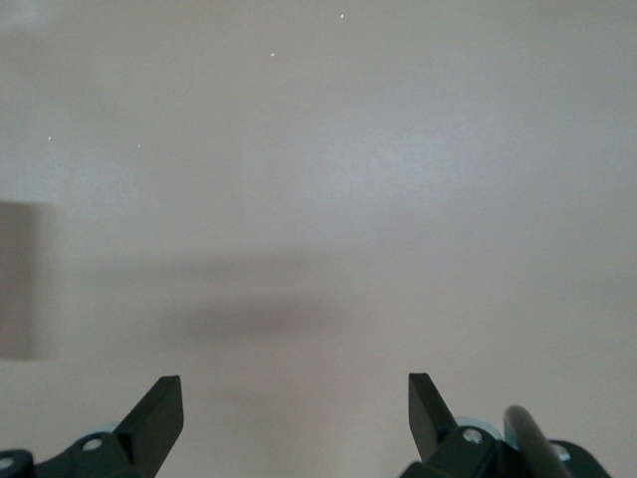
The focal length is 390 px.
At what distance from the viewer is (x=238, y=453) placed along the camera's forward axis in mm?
618

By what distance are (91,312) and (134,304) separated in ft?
0.242

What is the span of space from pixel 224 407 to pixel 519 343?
47.1 centimetres

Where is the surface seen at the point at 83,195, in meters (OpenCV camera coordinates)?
(-0.368, -0.069, 0.591)

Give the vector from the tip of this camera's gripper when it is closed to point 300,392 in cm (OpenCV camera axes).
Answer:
(-2.2, 18.0, 44.2)

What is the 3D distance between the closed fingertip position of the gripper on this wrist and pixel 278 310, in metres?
0.437

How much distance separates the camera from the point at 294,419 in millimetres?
609

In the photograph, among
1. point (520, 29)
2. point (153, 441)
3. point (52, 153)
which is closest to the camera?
point (153, 441)

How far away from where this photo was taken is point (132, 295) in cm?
60.2

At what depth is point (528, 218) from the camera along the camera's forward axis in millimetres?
567

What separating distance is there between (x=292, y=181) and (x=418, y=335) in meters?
0.302

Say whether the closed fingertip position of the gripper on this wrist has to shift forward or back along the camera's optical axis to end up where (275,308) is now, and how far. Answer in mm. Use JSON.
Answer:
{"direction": "forward", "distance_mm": 431}

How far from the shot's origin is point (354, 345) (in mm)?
595

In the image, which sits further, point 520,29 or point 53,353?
point 53,353

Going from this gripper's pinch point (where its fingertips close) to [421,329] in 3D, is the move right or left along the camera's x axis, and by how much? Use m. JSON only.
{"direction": "right", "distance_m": 0.164}

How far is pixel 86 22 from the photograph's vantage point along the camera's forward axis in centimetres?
56.7

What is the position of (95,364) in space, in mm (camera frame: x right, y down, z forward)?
(-364, 200, 615)

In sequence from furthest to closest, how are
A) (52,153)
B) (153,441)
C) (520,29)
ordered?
(52,153)
(520,29)
(153,441)

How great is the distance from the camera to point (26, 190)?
59.4 cm

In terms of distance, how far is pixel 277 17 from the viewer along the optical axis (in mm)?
556

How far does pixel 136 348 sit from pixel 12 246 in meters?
0.253

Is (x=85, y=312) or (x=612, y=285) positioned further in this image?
(x=85, y=312)

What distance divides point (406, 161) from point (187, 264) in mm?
366

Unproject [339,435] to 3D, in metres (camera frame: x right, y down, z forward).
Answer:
(0.030, 0.310, 0.609)

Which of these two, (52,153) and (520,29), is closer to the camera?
(520,29)

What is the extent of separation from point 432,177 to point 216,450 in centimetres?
54.9

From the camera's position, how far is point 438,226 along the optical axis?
22.58 inches
